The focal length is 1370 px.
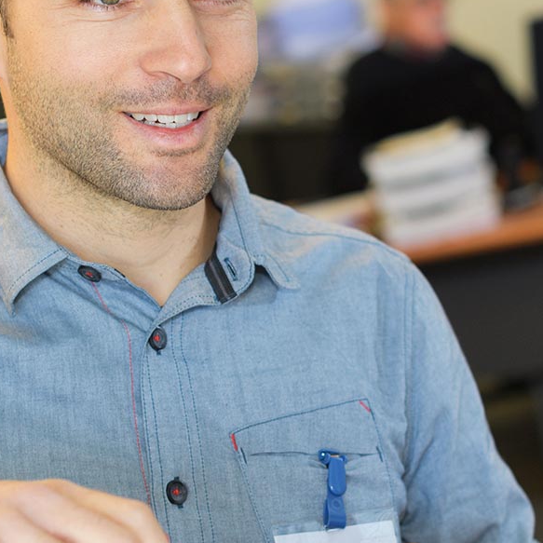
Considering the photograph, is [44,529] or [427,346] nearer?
[44,529]

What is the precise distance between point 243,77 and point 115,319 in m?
0.30

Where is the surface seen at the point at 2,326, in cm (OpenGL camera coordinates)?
(-25, -5, -127)

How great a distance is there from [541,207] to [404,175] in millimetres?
407

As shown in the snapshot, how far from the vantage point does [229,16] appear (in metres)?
1.40

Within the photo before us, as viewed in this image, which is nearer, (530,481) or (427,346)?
(427,346)

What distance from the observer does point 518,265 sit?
145 inches

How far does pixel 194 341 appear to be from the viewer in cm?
131

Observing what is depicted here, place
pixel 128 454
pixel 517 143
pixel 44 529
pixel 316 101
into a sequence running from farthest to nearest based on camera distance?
pixel 316 101
pixel 517 143
pixel 128 454
pixel 44 529

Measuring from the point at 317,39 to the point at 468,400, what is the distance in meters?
4.63

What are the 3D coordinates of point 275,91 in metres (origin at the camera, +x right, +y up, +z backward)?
(0.02, 0.78, -5.97)

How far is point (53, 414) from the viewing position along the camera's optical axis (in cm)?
123

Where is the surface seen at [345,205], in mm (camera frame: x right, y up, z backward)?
(219, 197, -4079)

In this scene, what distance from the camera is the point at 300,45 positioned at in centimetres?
594

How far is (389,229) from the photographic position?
12.2ft

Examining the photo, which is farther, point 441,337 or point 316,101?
point 316,101

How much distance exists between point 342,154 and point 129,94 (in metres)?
3.41

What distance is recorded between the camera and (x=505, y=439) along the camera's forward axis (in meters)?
4.51

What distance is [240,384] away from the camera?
1311 millimetres

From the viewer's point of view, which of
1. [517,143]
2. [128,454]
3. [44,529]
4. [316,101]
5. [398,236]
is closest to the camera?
[44,529]

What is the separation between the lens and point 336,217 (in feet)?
12.7

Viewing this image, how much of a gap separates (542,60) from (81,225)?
108 inches

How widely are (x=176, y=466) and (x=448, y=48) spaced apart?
3839mm
